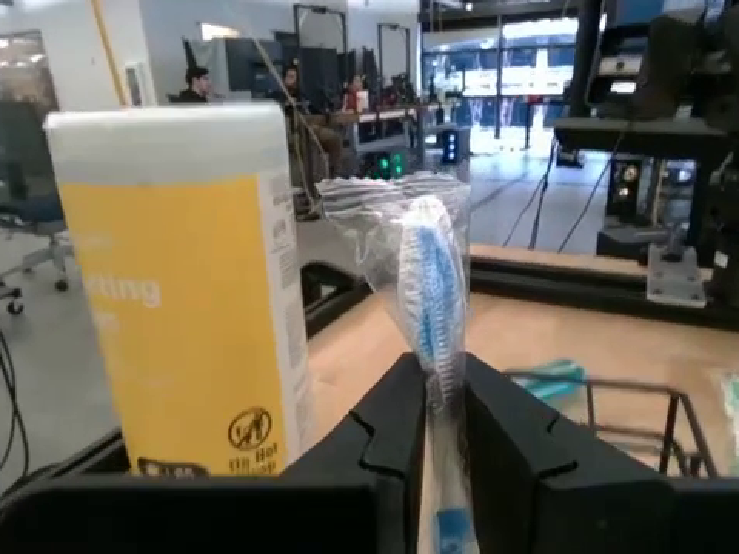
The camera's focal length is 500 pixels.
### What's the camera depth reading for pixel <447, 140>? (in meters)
5.382 m

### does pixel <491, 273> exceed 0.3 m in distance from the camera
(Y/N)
Y

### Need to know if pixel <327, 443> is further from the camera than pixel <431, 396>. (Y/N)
N

